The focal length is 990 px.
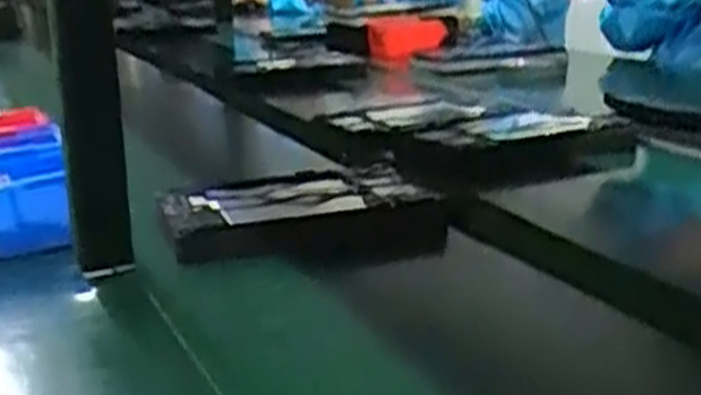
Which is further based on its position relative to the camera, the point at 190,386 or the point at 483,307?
the point at 483,307

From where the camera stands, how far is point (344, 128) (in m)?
1.31

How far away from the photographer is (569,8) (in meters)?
2.16

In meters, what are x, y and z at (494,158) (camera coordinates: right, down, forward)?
(0.163, -0.044, 1.124)

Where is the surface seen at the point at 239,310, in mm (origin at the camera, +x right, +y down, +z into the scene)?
(-85, 86, 746)

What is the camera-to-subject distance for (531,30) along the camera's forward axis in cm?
205.6

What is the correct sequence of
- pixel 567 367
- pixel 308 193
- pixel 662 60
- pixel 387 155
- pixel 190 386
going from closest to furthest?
pixel 190 386 → pixel 567 367 → pixel 308 193 → pixel 387 155 → pixel 662 60

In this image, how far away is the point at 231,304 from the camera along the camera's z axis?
762mm

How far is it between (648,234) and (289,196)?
0.71m

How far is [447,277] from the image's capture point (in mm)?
851

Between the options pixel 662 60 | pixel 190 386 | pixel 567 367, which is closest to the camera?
pixel 190 386

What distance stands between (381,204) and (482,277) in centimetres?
12.0

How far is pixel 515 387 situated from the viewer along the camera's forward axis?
73.7 cm

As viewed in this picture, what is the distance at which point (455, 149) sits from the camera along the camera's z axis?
3.646 feet

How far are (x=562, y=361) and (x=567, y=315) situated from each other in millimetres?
34

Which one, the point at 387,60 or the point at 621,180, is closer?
the point at 621,180

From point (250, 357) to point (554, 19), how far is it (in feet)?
5.21

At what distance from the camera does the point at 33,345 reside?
0.68 m

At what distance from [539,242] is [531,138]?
293 mm

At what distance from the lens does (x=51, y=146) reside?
35.34 inches

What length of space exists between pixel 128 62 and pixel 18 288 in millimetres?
1587

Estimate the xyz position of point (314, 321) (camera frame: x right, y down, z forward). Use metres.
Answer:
(-0.027, 0.093, 0.742)

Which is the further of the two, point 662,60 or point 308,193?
point 662,60
